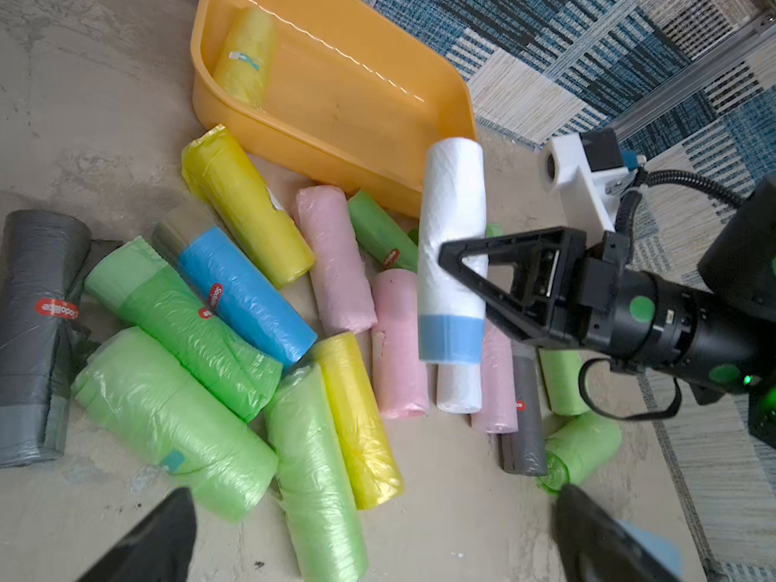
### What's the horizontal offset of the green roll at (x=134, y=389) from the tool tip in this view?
Estimate: 0.147 metres to the left.

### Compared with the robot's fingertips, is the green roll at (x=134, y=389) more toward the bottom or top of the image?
The green roll at (x=134, y=389) is closer to the top edge than the robot's fingertips.

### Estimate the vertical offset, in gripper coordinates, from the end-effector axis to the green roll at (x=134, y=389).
You'd move 0.077 metres down.

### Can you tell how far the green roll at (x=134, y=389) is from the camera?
About 0.239 metres from the camera.

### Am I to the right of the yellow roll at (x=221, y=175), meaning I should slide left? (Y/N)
Y

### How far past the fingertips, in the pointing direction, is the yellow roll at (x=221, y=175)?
That'd be 0.270 metres.

